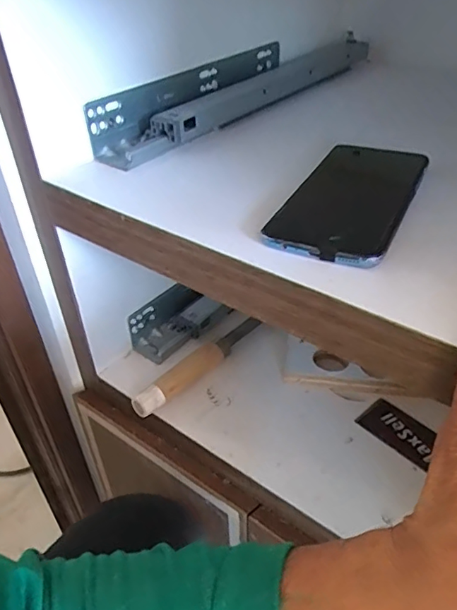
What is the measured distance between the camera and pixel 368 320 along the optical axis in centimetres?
25.4

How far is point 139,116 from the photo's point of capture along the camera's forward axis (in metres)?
0.430

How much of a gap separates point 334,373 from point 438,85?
1.200 feet

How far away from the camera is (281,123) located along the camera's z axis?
0.506 m

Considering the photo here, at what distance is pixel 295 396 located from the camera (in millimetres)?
484

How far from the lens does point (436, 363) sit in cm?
24.2

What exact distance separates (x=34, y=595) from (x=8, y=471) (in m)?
0.794

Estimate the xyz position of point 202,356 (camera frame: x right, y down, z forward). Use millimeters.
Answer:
(-27, 54, 511)

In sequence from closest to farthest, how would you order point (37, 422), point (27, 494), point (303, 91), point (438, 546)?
point (438, 546), point (303, 91), point (37, 422), point (27, 494)

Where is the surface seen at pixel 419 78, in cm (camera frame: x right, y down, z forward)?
(22.7, -26.9, 59.9)

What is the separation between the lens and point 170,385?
0.475 metres

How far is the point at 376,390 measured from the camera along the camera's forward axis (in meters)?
0.484

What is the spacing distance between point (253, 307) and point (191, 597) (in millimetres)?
167

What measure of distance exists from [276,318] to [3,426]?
36.41 inches

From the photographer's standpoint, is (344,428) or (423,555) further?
(344,428)

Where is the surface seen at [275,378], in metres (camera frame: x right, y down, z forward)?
(0.048, 0.074, 0.501)

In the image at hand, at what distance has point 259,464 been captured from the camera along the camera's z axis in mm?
431

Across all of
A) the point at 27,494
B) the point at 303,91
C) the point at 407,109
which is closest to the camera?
the point at 303,91

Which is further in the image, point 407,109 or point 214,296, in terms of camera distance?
point 407,109

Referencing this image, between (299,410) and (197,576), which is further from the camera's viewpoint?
(299,410)

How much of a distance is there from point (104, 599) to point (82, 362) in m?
0.274

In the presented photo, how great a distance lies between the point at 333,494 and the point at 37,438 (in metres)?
0.430

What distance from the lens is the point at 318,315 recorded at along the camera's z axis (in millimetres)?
273
